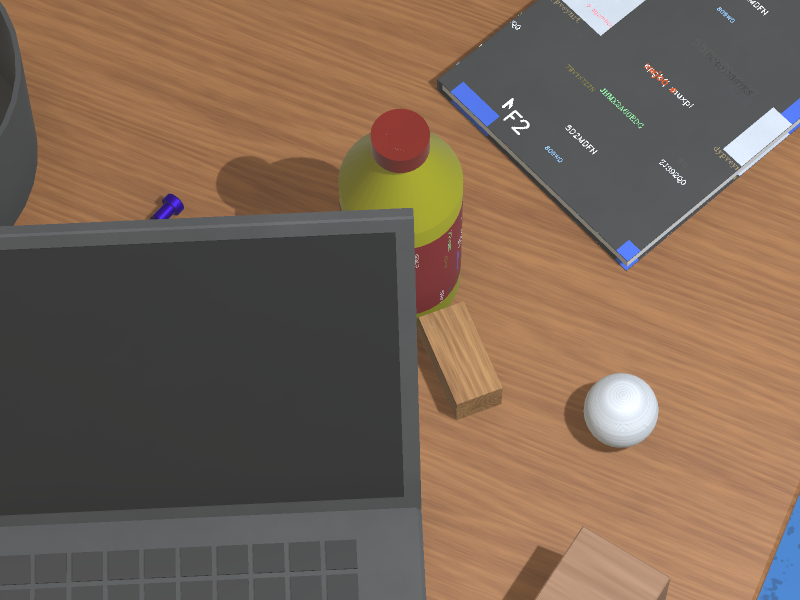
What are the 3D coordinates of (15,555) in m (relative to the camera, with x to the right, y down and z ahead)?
(-0.202, 0.134, 1.496)

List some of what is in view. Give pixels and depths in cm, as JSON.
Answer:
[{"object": "block", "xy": [460, 360], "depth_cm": 153.3}]

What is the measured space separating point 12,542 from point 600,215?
369 mm

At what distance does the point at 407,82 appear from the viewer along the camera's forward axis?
163.3 cm

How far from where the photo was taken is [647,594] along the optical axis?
1.44 metres

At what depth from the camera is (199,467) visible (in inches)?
58.22

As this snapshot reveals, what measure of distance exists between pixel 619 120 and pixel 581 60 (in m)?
0.04

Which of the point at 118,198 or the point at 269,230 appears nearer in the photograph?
the point at 269,230

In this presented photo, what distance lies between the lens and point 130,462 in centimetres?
147.4

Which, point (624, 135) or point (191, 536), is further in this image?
point (624, 135)

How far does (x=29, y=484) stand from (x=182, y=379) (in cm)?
11.1

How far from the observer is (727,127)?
160.5 centimetres

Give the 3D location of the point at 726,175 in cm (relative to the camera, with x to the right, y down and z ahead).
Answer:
(18.2, -6.9, 159.1)

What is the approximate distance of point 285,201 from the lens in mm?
1600

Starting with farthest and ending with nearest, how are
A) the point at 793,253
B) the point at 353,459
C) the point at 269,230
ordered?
the point at 793,253, the point at 353,459, the point at 269,230

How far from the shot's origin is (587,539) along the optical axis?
4.777 ft

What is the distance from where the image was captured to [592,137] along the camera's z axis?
1602 mm

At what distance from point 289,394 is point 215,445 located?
0.173 feet
